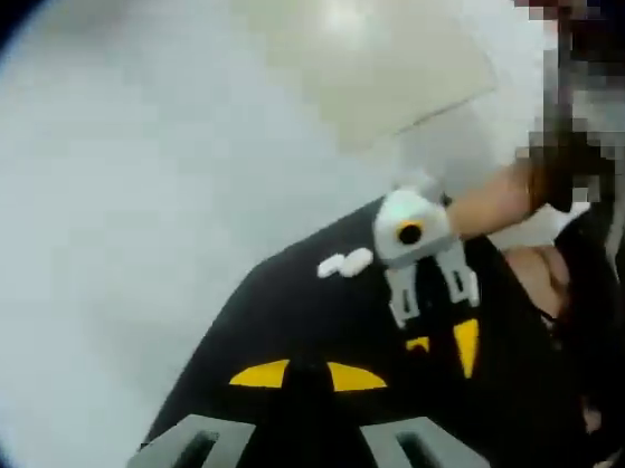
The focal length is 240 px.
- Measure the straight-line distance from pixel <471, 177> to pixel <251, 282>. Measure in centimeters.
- Around 79.8 cm
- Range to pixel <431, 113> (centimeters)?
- Around 56.6 cm
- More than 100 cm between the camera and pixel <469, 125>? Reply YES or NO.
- NO
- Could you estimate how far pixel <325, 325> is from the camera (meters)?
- Around 0.330 m
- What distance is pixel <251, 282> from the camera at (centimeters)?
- Around 74.8 cm
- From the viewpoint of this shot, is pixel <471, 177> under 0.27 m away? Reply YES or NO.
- NO
